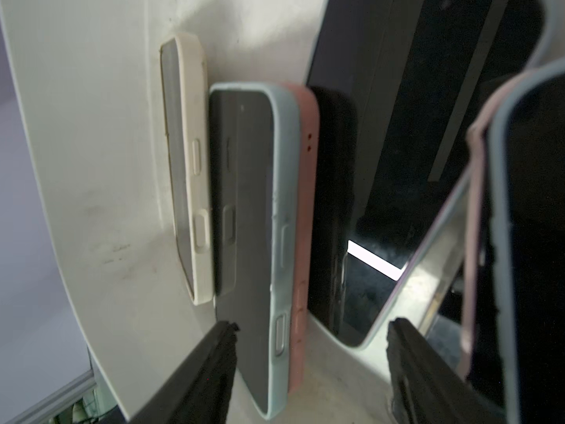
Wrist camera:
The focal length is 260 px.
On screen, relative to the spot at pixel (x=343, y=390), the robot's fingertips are higher.
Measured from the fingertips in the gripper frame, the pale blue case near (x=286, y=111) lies 0.01m left, 0.07m up and 0.03m forward.
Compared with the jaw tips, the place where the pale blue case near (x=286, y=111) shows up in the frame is higher.
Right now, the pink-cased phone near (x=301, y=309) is 0.02m from the gripper tips.
